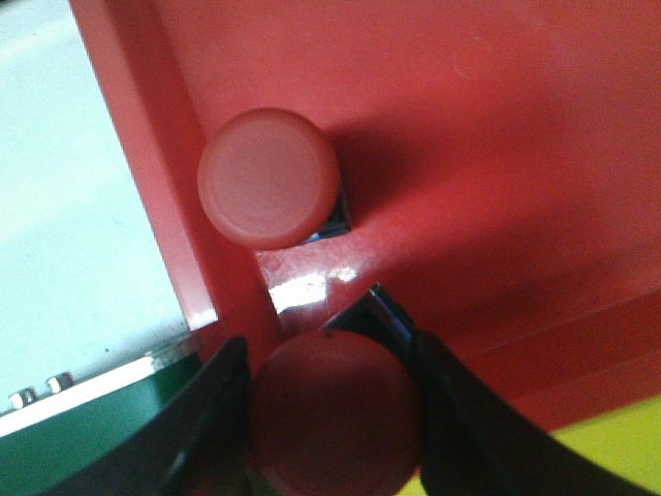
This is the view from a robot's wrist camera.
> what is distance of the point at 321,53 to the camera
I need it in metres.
0.213 m
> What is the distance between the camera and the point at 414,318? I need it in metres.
0.205 m
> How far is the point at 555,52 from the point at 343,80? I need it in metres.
0.084 m
